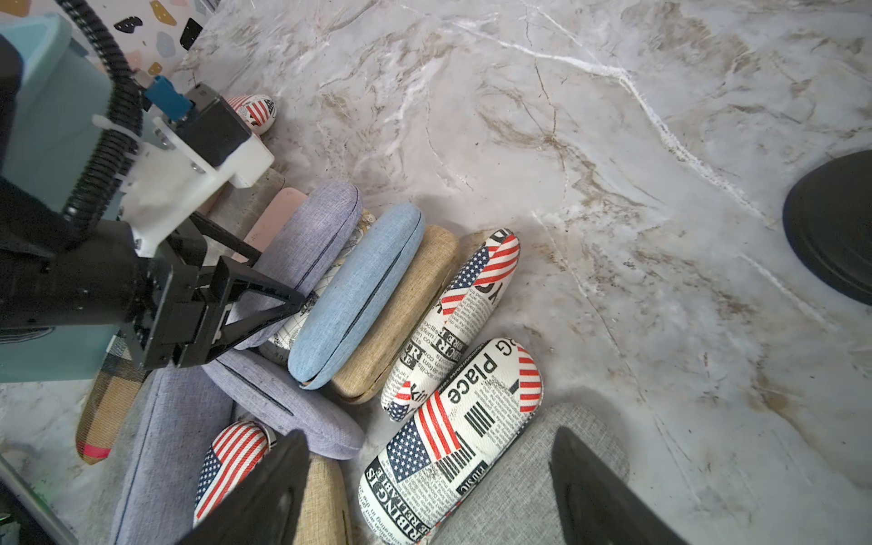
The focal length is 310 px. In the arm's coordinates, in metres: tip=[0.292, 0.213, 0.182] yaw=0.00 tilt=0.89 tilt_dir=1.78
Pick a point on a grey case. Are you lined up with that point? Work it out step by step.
Grey case: at (519, 471)
Going straight down, the gripper lands at: (477, 425)
Offset right in the image ≈ 0.025 m
Offset up in the image ≈ -0.024 m
Image right, in the arm's axes = (cos(yaw), sin(yaw)) = (cos(0.00), sin(0.00)) = (1.000, 0.000)
Image up, in the arm's axes = (-sin(yaw), cos(yaw)) = (0.000, 1.000)
Move = offset right × image right + offset up × image up = 0.025 × (1.000, 0.000) + (-0.024) × (0.000, 1.000) = (0.025, -0.024) m
Target = tip + move = (0.292, 0.213) + (0.025, -0.024) = (0.317, 0.189) m
Length of the move = √(0.025² + (-0.024)²) = 0.035 m
Lined up (within 0.02 m)? 0.035 ≥ 0.02, so no
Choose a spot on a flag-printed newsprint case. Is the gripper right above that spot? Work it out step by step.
Flag-printed newsprint case: at (448, 448)
Going straight down, the gripper lands at: (477, 425)
Offset right in the image ≈ -0.021 m
Offset up in the image ≈ -0.014 m
Image right, in the arm's axes = (cos(yaw), sin(yaw)) = (cos(0.00), sin(0.00)) = (1.000, 0.000)
Image up, in the arm's axes = (-sin(yaw), cos(yaw)) = (0.000, 1.000)
Move = offset right × image right + offset up × image up = -0.021 × (1.000, 0.000) + (-0.014) × (0.000, 1.000) = (-0.021, -0.014) m
Target = tip + move = (0.292, 0.213) + (-0.021, -0.014) = (0.271, 0.199) m
Length of the move = √((-0.021)² + (-0.014)²) = 0.025 m
Lined up (within 0.02 m)? 0.025 ≥ 0.02, so no
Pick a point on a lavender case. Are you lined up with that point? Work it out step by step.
Lavender case: at (320, 221)
Going straight down, the gripper lands at: (477, 425)
Offset right in the image ≈ -0.111 m
Offset up in the image ≈ 0.137 m
Image right, in the arm's axes = (cos(yaw), sin(yaw)) = (cos(0.00), sin(0.00)) = (1.000, 0.000)
Image up, in the arm's axes = (-sin(yaw), cos(yaw)) = (0.000, 1.000)
Move = offset right × image right + offset up × image up = -0.111 × (1.000, 0.000) + 0.137 × (0.000, 1.000) = (-0.111, 0.137) m
Target = tip + move = (0.292, 0.213) + (-0.111, 0.137) = (0.181, 0.350) m
Length of the move = √((-0.111)² + 0.137²) = 0.176 m
Lined up (within 0.02 m)? 0.176 ≥ 0.02, so no
